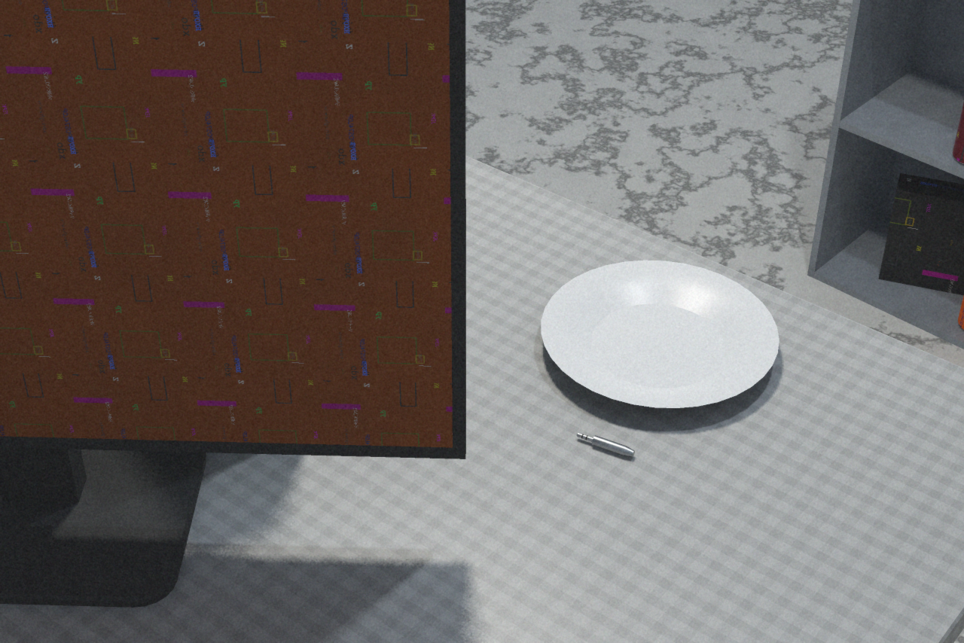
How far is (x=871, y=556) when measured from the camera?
1114 millimetres

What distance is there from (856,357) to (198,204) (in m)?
0.589

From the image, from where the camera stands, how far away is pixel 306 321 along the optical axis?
1.016 meters

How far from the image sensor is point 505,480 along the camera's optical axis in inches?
46.15

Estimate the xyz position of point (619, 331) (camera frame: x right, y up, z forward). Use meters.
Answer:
(0.114, -0.008, 1.307)

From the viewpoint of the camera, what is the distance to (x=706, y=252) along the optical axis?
287.2cm

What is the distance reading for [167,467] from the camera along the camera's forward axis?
1.167 meters

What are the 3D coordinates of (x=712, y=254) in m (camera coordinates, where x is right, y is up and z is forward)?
(0.418, 0.121, 2.867)

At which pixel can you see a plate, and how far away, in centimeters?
(660, 333), 130.5 centimeters

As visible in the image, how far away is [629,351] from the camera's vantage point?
128.7 cm

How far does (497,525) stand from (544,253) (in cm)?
34.0

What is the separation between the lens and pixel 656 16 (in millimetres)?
3598

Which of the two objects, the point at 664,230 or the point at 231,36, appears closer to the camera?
the point at 231,36

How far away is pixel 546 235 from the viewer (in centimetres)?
142.3

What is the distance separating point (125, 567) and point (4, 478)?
0.116 m

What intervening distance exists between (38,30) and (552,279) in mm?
585

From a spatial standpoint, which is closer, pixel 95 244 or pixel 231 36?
pixel 231 36
